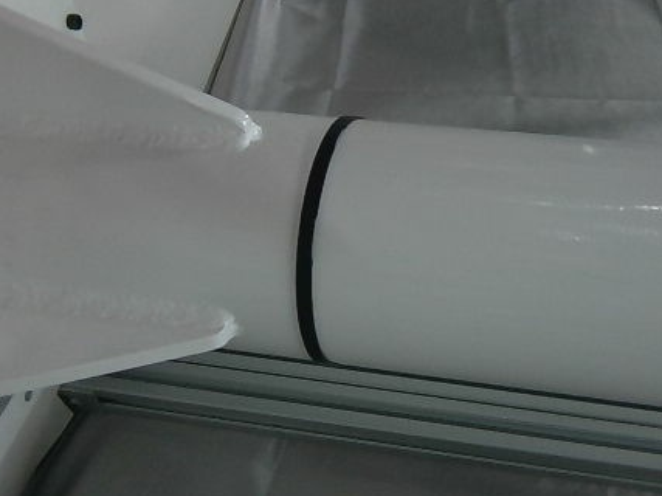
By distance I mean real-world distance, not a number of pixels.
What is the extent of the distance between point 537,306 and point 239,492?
0.962 ft

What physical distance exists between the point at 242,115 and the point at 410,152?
75 mm

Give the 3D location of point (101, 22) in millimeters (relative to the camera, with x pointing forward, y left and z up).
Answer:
(496, 157, 155)

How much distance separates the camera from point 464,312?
0.302 meters

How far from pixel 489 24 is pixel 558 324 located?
1.887 ft

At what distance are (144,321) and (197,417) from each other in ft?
0.784

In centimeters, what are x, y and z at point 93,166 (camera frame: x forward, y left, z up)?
(32.0, 10.4, 3.6)

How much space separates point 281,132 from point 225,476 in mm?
290

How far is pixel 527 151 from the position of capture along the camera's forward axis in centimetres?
31.4

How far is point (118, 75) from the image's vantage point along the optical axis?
11.95 inches

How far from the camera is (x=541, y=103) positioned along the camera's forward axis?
2.282 ft

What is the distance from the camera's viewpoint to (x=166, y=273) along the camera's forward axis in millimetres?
315

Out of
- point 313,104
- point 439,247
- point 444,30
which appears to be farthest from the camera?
point 444,30

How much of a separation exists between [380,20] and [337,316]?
565mm

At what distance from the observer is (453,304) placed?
0.989ft

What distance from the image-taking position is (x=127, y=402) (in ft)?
1.772

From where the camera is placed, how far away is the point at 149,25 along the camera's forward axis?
1.861ft

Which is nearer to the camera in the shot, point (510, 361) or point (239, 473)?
point (510, 361)

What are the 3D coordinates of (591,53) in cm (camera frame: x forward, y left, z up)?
(74.5, -27.9, 20.9)

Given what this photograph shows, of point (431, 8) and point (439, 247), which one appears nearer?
point (439, 247)

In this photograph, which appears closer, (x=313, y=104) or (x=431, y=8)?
(x=313, y=104)

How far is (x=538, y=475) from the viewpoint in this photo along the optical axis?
0.509 metres

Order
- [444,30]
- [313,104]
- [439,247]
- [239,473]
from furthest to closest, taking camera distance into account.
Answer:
[444,30]
[313,104]
[239,473]
[439,247]
